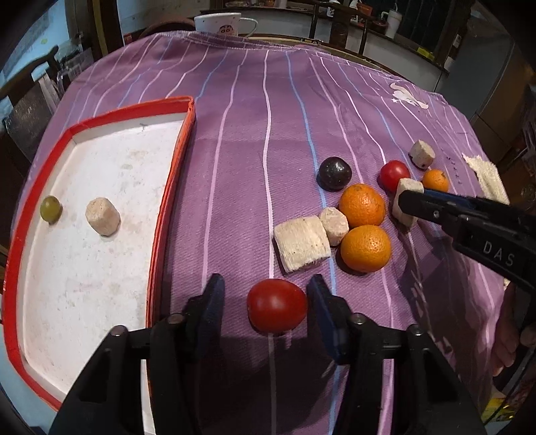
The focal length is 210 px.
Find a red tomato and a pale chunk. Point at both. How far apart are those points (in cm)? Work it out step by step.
Red tomato: pixel (277, 305), depth ≈ 9.6 cm
Pale chunk: pixel (102, 216), depth ≈ 11.0 cm
Difference across the image ≈ 12.8 cm
Depth difference = 11.0 − 9.6 = 1.4 cm
Straight-line distance = √(difference across the image² + depth difference²) = √(12.8² + 1.4²) = 12.9 cm
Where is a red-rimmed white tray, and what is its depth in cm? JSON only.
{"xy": [171, 187], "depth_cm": 12.3}
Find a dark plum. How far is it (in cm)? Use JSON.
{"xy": [335, 173], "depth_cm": 15.2}
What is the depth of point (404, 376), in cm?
4.5
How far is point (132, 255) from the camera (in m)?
0.125
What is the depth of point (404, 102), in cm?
26.6
